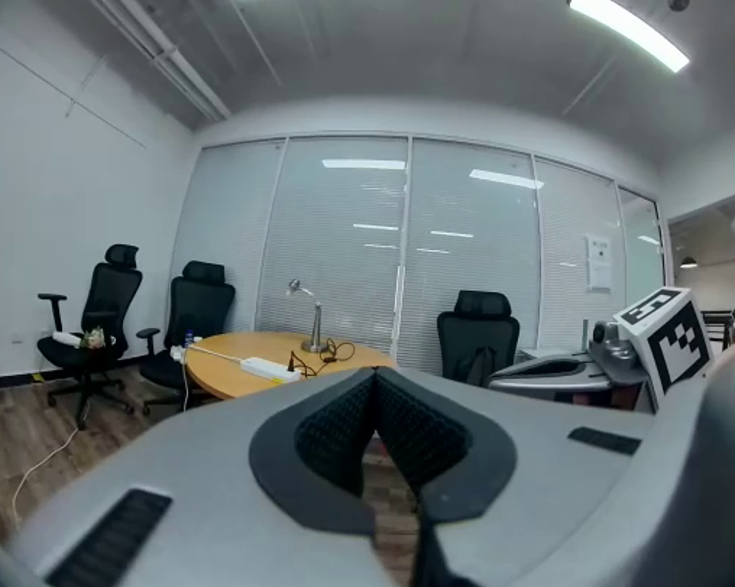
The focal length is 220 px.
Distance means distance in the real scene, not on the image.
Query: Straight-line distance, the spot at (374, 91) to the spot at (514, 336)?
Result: 2.30 m.
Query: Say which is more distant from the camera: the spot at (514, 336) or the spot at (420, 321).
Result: The spot at (420, 321).
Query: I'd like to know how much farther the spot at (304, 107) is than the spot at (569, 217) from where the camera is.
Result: 0.21 m.
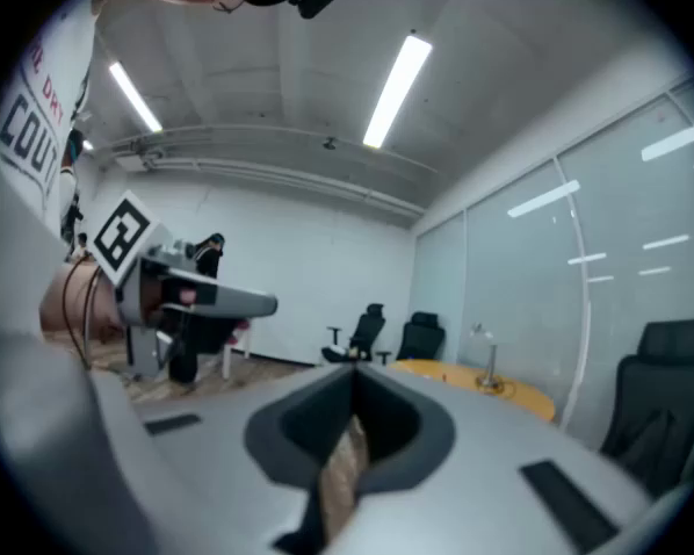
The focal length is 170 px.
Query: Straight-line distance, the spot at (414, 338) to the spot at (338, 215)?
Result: 2.21 m.
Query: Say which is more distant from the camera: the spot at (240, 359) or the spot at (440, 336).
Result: The spot at (240, 359).
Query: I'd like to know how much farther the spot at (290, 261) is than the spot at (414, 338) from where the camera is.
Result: 0.76 m.
